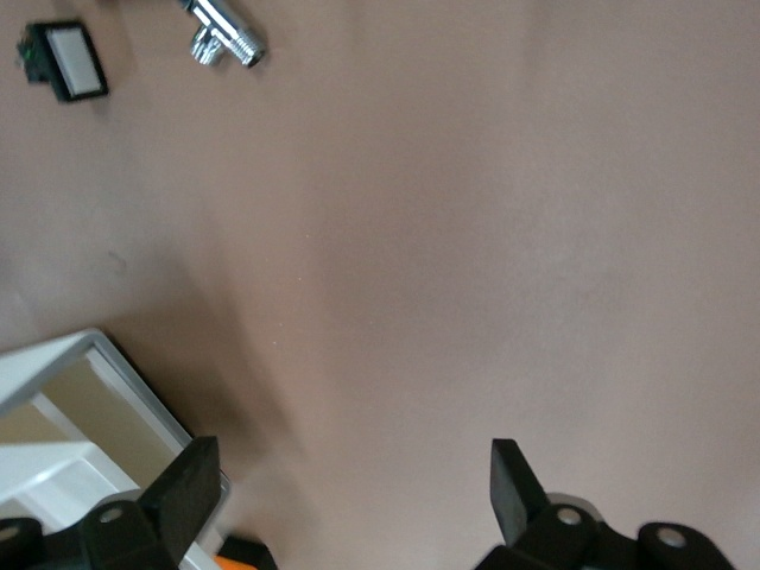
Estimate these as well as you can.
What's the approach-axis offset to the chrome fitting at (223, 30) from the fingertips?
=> 127 millimeters forward.
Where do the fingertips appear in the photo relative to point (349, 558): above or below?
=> Above.
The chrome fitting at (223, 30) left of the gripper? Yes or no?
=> yes
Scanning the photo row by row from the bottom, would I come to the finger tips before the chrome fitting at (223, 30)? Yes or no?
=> Yes.
